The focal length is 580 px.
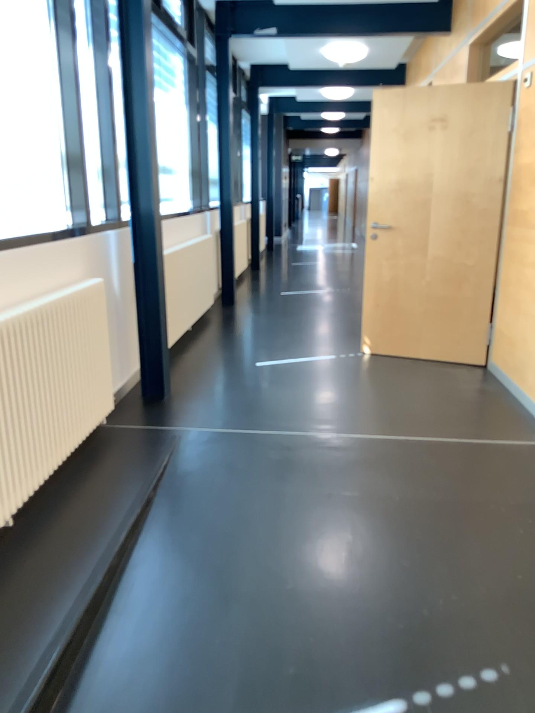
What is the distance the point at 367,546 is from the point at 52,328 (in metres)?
1.60

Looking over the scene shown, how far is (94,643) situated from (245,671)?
494mm

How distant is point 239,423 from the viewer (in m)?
3.41

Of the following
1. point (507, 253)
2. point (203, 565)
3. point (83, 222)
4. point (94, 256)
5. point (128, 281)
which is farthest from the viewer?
point (507, 253)

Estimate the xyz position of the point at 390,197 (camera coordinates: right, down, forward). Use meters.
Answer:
(0.95, -1.16, 4.46)

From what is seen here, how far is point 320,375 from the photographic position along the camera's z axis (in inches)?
166

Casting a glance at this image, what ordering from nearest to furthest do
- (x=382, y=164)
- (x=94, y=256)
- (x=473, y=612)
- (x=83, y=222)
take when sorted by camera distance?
(x=473, y=612) → (x=94, y=256) → (x=83, y=222) → (x=382, y=164)

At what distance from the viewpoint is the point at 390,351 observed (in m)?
4.76

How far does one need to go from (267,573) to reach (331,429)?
127cm

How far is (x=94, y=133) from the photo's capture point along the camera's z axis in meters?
3.62

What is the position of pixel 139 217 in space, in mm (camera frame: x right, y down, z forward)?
(-775, -802, 3551)

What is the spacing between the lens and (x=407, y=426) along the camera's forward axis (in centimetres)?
336

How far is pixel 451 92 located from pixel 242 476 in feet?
10.3

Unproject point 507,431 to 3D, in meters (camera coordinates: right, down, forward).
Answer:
(1.35, 0.47, 3.26)

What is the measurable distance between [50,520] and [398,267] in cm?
323

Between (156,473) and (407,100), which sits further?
(407,100)

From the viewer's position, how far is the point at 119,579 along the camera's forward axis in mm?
2150

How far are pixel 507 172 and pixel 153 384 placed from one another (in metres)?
2.84

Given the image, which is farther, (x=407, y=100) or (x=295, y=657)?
(x=407, y=100)

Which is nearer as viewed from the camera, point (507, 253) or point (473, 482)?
point (473, 482)

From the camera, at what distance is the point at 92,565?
2.10 metres

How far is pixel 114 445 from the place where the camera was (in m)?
3.06

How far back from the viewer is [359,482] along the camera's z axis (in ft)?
9.11
